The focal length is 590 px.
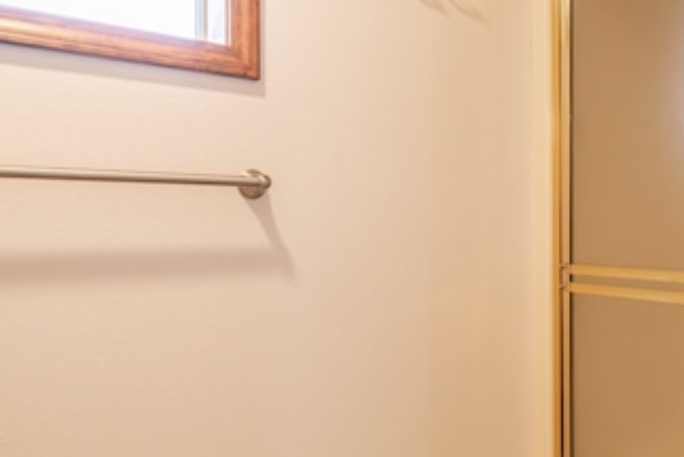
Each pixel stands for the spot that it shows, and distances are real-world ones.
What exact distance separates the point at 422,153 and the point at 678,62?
60 cm

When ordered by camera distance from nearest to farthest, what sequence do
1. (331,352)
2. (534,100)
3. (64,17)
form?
1. (64,17)
2. (331,352)
3. (534,100)

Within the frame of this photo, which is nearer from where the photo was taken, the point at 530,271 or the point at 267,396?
the point at 267,396

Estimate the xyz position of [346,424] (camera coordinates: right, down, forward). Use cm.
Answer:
(2, 42, 131)

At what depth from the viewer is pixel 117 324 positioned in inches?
44.1

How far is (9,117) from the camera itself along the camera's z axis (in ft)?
3.42

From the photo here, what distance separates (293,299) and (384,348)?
0.82 ft

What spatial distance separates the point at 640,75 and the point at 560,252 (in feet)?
1.60

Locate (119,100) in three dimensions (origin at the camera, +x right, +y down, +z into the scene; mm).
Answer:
(-379, -229, 1112)

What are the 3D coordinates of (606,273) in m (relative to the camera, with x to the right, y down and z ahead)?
(0.64, 0.11, 1.34)

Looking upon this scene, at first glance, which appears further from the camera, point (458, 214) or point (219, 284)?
point (458, 214)

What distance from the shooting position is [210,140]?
3.87ft

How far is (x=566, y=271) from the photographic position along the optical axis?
4.78ft

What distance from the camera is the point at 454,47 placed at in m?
1.43

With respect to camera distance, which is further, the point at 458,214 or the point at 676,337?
the point at 458,214

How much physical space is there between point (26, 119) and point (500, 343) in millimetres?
1134

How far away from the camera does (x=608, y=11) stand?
1.31 metres

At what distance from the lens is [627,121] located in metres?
1.27

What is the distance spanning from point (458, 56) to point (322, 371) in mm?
815

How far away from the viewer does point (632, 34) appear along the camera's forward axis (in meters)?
1.25

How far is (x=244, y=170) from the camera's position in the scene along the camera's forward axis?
1.21 metres

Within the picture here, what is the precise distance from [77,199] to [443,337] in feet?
2.73

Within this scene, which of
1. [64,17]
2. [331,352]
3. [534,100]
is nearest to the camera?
[64,17]
